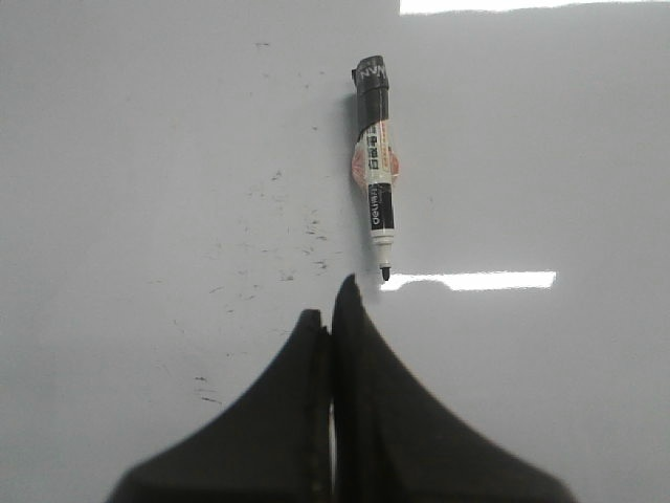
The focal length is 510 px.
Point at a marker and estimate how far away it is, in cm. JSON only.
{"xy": [375, 161], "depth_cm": 31.1}
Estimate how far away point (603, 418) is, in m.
0.31
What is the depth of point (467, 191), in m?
0.33
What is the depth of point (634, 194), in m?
0.33
